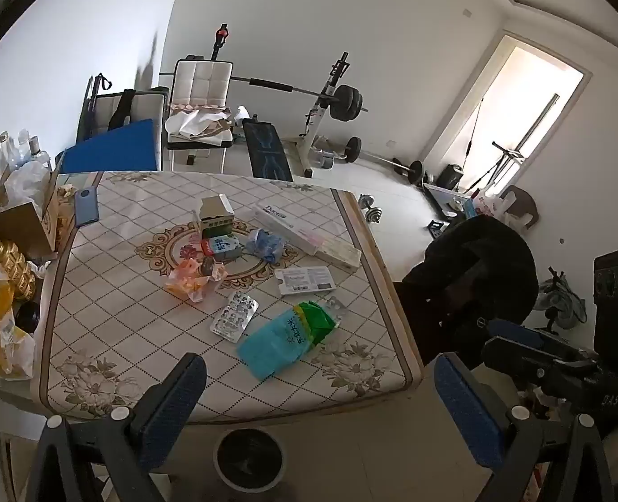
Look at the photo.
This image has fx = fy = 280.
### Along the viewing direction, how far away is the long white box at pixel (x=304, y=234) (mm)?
approx. 688 millimetres

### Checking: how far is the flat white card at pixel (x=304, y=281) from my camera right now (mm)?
approx. 613 millimetres

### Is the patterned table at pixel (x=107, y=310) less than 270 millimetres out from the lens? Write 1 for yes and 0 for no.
0

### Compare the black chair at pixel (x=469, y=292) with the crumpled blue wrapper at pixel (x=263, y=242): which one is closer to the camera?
the crumpled blue wrapper

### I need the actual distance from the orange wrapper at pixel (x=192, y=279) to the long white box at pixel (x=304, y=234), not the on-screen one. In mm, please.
approx. 299 millimetres

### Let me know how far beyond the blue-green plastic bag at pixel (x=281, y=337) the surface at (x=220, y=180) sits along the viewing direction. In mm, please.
approx. 270 millimetres

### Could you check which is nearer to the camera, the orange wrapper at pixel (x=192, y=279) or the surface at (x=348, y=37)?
the orange wrapper at pixel (x=192, y=279)

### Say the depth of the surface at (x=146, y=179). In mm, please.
approx. 662 millimetres

